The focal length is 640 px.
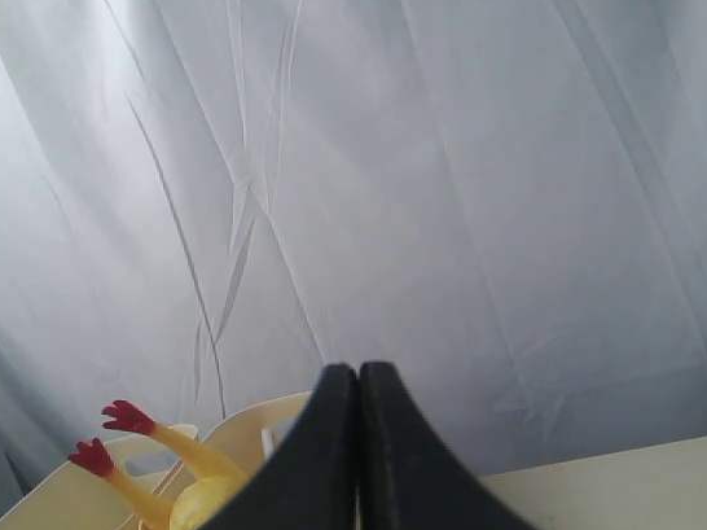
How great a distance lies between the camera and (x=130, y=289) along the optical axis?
907 mm

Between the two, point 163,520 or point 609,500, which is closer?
point 163,520

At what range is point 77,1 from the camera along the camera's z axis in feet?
2.632

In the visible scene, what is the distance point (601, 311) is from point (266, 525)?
772 mm

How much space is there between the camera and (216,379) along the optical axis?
92.3cm

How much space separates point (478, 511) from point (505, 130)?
2.326ft

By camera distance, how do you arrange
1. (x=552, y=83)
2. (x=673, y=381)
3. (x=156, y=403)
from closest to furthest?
(x=552, y=83) → (x=673, y=381) → (x=156, y=403)

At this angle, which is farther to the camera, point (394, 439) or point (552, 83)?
point (552, 83)

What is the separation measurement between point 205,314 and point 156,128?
0.848 feet

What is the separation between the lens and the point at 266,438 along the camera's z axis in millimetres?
738

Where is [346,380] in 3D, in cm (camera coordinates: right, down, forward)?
(-0.1, 1.9, 10.7)

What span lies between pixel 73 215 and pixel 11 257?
0.427 ft

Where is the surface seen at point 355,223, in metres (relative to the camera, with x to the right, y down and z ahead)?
(0.002, -0.053, 0.809)

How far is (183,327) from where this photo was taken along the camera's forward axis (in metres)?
0.907

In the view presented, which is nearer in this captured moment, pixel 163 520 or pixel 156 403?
pixel 163 520

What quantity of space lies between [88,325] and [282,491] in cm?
94.9

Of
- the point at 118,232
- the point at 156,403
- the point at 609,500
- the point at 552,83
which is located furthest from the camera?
the point at 156,403

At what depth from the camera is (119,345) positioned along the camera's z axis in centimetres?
94.5

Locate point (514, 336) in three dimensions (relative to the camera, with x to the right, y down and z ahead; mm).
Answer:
(203, 89, 808)

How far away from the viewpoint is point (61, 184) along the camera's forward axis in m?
0.881

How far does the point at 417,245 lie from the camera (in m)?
0.800

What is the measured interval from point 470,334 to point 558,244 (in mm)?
160

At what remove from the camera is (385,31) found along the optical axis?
2.397ft
